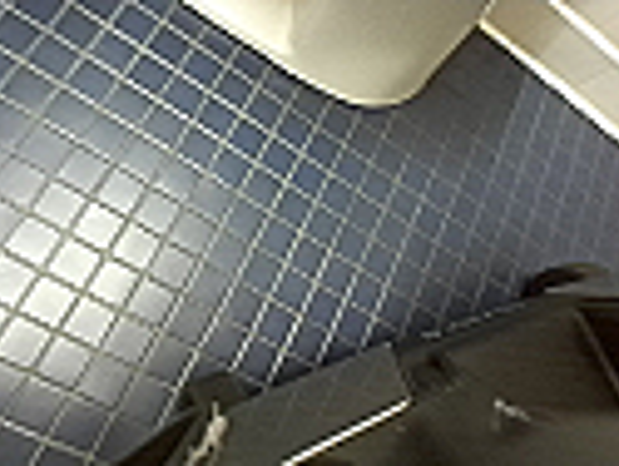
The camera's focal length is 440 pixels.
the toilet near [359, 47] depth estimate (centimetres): 58
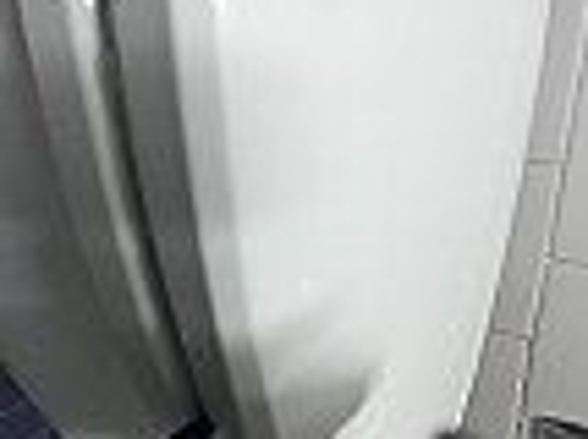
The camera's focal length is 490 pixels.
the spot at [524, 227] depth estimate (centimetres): 44
